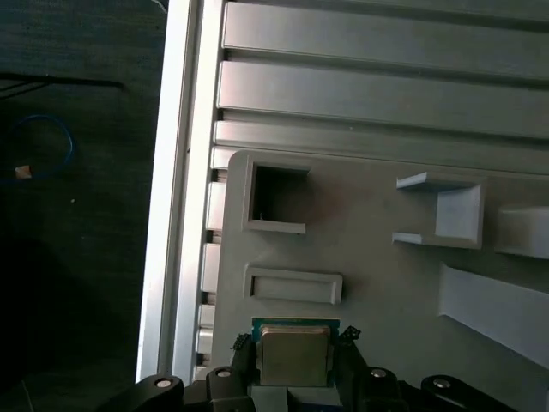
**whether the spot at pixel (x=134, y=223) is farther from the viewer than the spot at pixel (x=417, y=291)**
Yes.

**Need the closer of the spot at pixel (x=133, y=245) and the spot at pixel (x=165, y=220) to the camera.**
Looking at the spot at pixel (x=133, y=245) and the spot at pixel (x=165, y=220), what sits nearer the lens is the spot at pixel (x=165, y=220).

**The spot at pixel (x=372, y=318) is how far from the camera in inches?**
The distance from the camera to the spot at pixel (x=372, y=318) is 8.5 inches.

